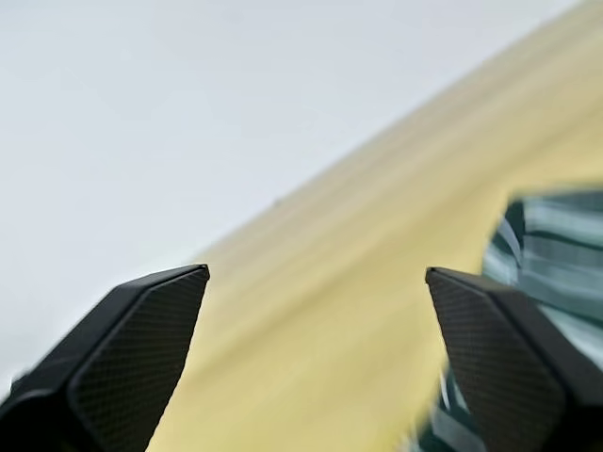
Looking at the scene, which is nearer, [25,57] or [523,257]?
[523,257]

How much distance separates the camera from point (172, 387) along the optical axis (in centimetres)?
7.4

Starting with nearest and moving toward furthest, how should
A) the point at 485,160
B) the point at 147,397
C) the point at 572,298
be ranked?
the point at 147,397, the point at 572,298, the point at 485,160

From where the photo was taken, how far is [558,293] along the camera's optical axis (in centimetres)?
15.6

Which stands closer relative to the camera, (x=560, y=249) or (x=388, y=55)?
(x=560, y=249)

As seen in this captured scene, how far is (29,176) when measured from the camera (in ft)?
1.905

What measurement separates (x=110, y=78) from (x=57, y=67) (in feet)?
0.311

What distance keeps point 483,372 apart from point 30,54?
2.658 feet

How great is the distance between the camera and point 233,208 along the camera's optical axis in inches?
27.20

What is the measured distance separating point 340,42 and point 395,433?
0.712m

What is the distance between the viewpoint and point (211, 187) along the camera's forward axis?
665 millimetres

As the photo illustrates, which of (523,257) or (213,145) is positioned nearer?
(523,257)

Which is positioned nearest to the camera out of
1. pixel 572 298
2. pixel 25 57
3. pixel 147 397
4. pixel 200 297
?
pixel 147 397

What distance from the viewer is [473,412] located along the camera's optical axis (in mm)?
67

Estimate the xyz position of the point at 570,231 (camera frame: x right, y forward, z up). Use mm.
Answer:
(175, 187, 9)

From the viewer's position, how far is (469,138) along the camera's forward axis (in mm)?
419

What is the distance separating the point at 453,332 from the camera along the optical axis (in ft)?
0.253

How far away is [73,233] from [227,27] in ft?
1.794

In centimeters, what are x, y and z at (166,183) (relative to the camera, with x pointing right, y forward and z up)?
(-31.2, 64.1, 13.8)

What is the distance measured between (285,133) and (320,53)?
180 millimetres

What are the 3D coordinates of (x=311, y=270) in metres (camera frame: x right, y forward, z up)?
(0.007, 0.342, -0.032)

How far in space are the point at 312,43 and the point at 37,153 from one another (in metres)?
0.608

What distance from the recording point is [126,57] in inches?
21.64
